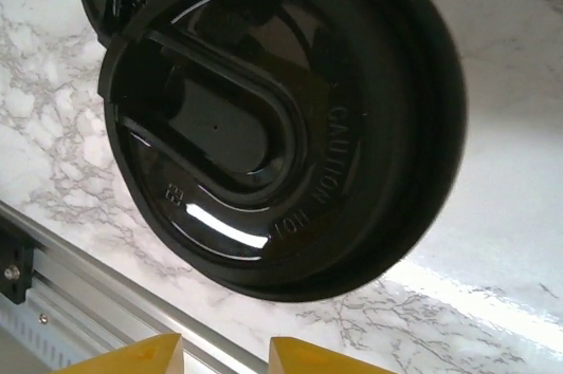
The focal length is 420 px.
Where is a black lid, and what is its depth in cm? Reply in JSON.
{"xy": [284, 122], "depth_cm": 8.2}
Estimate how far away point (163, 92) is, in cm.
9.9
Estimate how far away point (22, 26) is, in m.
0.31
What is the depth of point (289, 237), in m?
0.09
